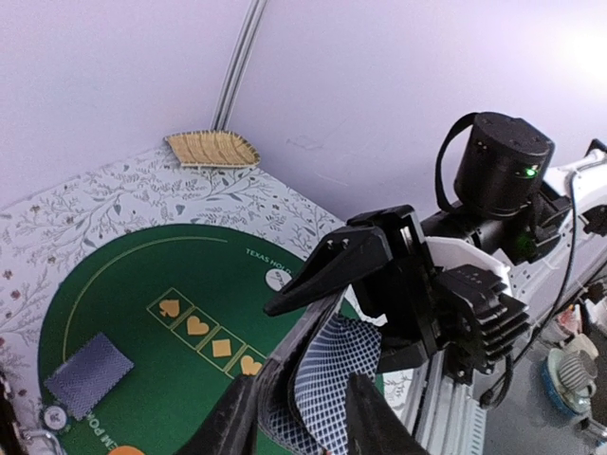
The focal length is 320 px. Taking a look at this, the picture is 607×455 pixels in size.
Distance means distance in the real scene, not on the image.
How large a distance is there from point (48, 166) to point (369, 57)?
0.672 m

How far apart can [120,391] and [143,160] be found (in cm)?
49.5

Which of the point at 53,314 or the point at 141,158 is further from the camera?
the point at 141,158

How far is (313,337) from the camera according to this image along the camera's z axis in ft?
0.452

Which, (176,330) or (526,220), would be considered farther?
(176,330)

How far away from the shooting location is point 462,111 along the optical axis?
0.587 meters

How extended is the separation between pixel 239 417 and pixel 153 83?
0.666m

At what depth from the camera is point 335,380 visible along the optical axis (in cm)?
14.1

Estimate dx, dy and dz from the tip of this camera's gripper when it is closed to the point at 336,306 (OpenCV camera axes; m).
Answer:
(0.018, -0.009, 0.069)

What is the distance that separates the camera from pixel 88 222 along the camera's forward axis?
1.492 feet

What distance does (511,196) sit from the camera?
0.186m

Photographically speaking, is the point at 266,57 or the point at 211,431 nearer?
the point at 211,431

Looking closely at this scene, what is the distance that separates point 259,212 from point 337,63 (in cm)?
37.7

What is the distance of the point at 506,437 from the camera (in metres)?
0.412

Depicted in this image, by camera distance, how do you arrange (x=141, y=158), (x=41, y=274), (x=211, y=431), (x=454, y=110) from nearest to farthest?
(x=211, y=431), (x=41, y=274), (x=454, y=110), (x=141, y=158)

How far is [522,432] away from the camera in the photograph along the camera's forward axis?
0.428m

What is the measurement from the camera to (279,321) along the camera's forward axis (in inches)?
18.33

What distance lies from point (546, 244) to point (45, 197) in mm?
703

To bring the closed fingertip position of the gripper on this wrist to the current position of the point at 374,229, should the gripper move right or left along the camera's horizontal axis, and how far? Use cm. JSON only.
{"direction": "right", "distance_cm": 4.0}

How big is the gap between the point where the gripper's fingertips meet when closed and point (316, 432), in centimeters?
3.6

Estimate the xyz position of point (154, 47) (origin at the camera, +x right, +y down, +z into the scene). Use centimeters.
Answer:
(-28.1, -33.6, 51.3)

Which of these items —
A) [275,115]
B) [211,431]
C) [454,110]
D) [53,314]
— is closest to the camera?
[211,431]

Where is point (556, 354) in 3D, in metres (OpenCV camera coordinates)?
(0.655, 0.338, 0.601)

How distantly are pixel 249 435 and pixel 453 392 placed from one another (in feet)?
1.744

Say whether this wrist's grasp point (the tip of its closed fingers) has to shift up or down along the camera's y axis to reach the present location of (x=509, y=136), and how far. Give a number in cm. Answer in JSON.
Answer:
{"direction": "up", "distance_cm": 10.9}

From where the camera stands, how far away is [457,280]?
13.6cm

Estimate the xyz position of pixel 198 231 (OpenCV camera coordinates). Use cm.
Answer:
(-17.7, 1.5, 54.4)
